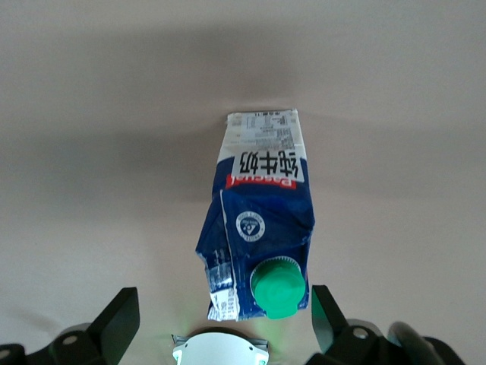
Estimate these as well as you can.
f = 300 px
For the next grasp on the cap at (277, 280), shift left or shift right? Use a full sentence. Horizontally, the cap at (277, 280) is offset from the gripper to the right.
